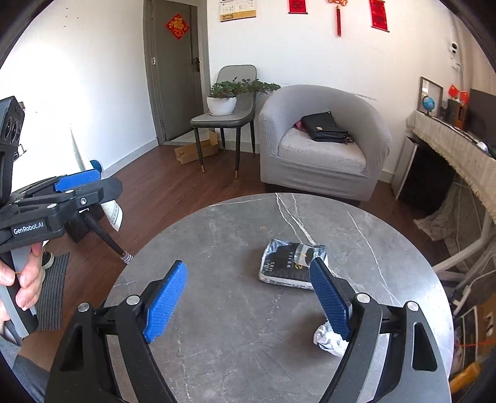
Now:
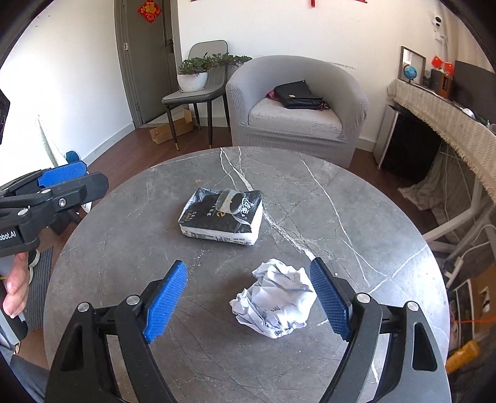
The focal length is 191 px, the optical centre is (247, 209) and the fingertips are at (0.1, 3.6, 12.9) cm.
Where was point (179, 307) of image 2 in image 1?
[263, 341]
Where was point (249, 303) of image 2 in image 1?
[329, 336]
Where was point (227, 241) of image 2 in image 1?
[301, 287]
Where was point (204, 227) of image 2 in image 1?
[285, 277]
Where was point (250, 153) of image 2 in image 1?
[303, 202]
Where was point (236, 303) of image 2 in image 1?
[321, 336]
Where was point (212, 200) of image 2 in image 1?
[285, 252]
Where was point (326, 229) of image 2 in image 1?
[369, 275]
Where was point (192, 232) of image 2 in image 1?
[272, 280]
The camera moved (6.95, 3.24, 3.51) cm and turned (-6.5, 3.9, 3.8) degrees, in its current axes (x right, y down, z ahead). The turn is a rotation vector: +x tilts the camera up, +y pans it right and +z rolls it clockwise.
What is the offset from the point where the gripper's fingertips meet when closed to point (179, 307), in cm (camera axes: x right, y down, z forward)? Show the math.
Match in image 1: (263, 341)
Lens distortion: too large to triangulate
Depth ≈ 13.5 cm
Right of the camera ≈ -5.6 cm
Down from the camera ≈ 8.1 cm
From the fingertips = (right, down, depth) - fingertips = (-5.6, 8.1, 13.5) - (0.1, 3.6, 12.9) = (-5.7, 4.5, 0.6) cm
Between the fingers? no
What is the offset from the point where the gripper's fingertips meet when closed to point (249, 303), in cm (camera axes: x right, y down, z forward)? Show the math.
Match in image 1: (329, 336)
Lens distortion: too large to triangulate
Depth ≈ 11.2 cm
Right of the camera ≈ 0.1 cm
Down from the camera ≈ 6.1 cm
From the fingertips = (right, down, depth) - fingertips = (0.1, 6.1, 11.2) - (0.1, 3.6, 12.9) = (0.0, 2.5, -1.7) cm
Between the fingers? no
